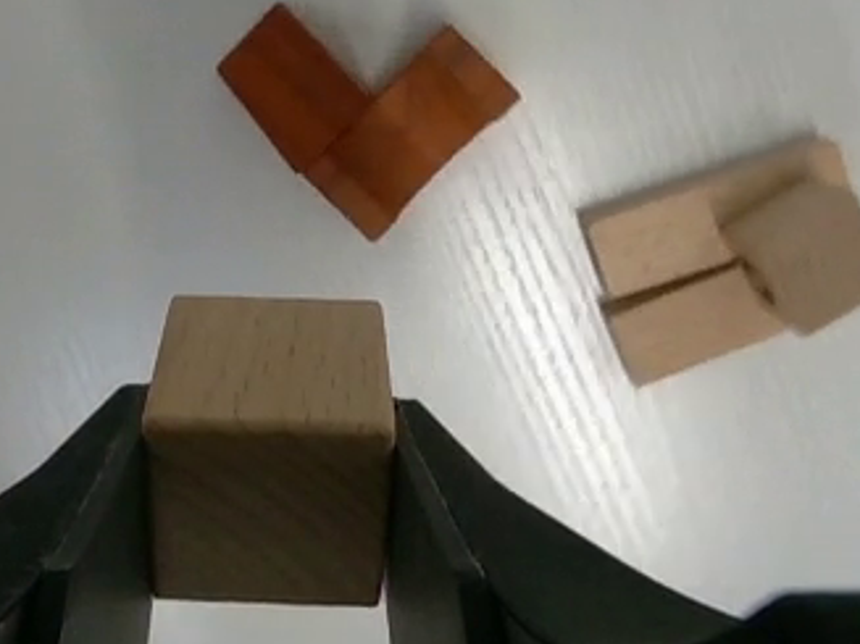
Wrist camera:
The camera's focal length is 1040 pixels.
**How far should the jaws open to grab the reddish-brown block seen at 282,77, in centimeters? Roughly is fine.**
3

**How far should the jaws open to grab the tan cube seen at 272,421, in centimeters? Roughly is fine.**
3

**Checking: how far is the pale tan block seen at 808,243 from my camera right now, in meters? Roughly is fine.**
0.27

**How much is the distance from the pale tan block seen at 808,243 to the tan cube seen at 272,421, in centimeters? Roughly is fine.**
21

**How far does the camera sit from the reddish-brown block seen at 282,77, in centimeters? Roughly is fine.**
30

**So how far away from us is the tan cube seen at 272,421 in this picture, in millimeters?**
120

